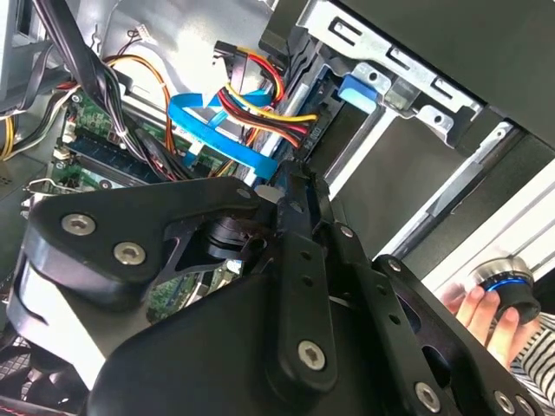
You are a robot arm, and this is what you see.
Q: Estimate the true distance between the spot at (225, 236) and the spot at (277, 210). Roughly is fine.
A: They're about 19 mm apart.
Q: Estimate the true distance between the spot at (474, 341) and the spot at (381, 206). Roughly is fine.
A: They're about 150 mm apart.
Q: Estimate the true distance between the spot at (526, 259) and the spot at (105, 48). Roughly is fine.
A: They're about 491 mm apart.
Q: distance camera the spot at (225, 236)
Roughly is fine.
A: It's 108 mm away.
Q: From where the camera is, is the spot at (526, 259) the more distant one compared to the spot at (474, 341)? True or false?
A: True.
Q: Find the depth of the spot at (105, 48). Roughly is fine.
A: The spot at (105, 48) sits about 278 mm away.
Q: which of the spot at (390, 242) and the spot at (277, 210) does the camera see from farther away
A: The spot at (390, 242) lies farther out.
